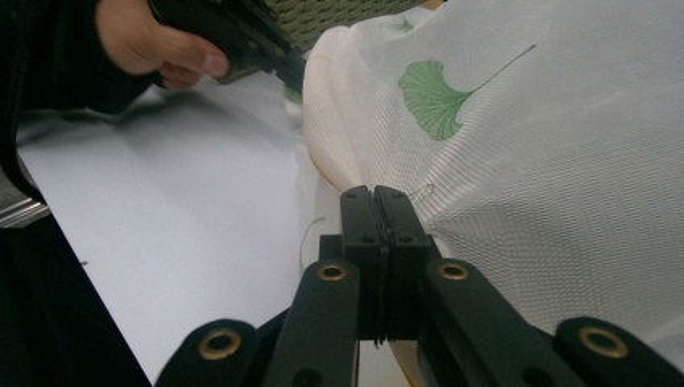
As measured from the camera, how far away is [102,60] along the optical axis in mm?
253

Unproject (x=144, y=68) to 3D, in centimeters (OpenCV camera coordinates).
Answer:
(-14.3, -9.2, 25.4)

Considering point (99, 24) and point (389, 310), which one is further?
point (99, 24)

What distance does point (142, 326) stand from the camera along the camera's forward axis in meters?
0.186

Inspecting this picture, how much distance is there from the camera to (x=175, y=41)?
0.231 meters

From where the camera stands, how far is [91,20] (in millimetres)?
240

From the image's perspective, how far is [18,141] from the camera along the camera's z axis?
29.2cm

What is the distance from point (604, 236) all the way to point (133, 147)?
1.042 ft

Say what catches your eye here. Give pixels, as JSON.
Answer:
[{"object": "white fabric", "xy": [550, 162]}]

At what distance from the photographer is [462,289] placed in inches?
2.63

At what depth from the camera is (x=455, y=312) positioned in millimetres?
61

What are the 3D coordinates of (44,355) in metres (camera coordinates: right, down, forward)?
(-0.207, 0.113, 0.243)

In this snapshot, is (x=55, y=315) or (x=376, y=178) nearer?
(x=376, y=178)

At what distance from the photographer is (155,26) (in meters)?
0.230

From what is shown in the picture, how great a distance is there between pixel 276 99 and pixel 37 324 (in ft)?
0.852

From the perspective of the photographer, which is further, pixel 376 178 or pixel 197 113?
pixel 197 113

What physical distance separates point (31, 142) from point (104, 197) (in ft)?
0.352

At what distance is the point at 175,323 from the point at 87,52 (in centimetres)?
20.5
